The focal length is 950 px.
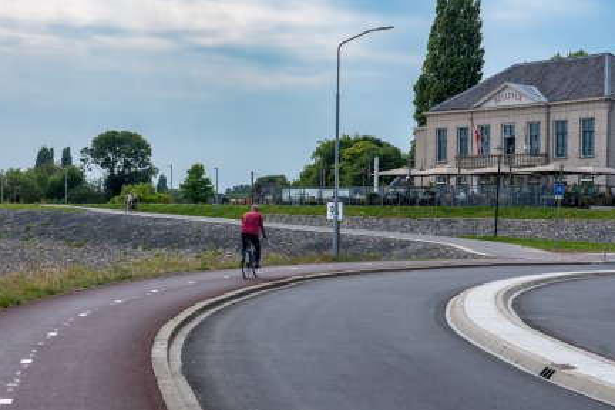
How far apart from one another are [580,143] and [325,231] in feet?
71.4

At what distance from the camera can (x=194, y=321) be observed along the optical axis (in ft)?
54.2

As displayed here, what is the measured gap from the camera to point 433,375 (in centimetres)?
1131

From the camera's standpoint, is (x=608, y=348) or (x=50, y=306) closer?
(x=608, y=348)

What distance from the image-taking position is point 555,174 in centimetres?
6398

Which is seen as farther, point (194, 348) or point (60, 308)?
point (60, 308)

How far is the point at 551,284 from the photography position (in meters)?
26.8

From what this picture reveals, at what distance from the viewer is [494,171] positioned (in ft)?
222

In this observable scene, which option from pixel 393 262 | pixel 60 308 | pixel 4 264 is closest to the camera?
pixel 60 308

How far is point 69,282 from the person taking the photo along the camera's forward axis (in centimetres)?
2222

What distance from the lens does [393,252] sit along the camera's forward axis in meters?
49.2

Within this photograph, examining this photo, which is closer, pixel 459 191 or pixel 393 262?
pixel 393 262

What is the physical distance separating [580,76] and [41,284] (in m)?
57.6

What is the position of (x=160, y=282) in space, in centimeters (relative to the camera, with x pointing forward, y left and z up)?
(2434, 374, -197)

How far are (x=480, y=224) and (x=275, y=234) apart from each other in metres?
12.8

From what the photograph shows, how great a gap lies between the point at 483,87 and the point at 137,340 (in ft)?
223

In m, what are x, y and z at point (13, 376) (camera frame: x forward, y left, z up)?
(10.33, 3.14, -1.84)

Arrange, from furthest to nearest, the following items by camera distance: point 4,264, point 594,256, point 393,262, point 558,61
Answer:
point 558,61 → point 4,264 → point 594,256 → point 393,262

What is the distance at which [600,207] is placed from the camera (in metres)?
58.9

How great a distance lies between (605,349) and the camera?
1381 cm

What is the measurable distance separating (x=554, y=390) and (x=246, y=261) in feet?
53.3

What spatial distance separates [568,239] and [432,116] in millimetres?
28609

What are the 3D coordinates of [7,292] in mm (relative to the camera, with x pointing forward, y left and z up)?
(18772, 5832, -1703)
